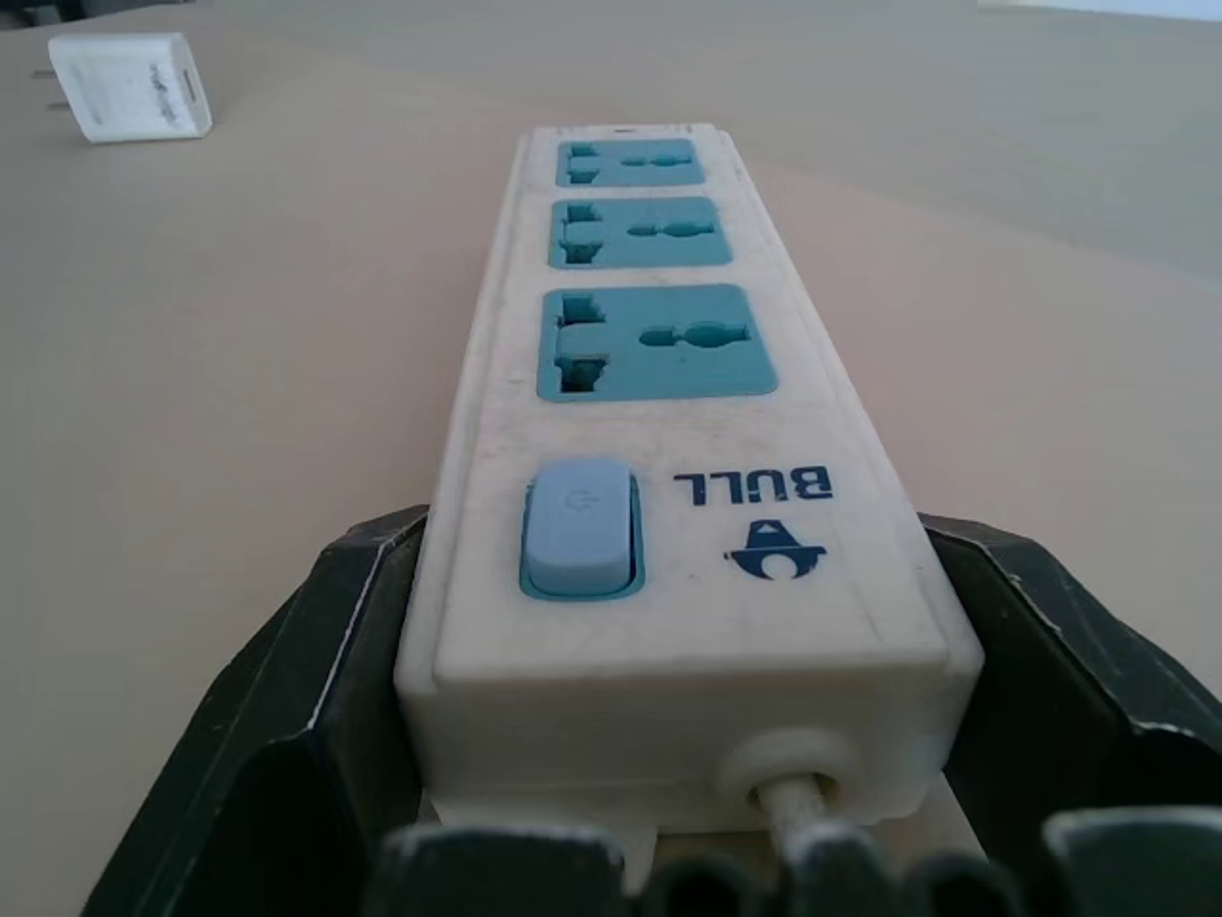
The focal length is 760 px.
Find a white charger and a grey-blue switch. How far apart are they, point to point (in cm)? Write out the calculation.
White charger: at (130, 90), depth ≈ 30.6 cm
Grey-blue switch: at (581, 524), depth ≈ 7.4 cm
Gap in the image plane ≈ 24.9 cm
Depth gap = 30.6 - 7.4 = 23.2 cm
Straight-line distance = sqrt(gap in the image plane^2 + depth gap^2) = sqrt(24.9^2 + 23.2^2) = 34.0 cm
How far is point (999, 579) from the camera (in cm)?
7.0
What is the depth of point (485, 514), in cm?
8.1
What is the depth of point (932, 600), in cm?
7.1
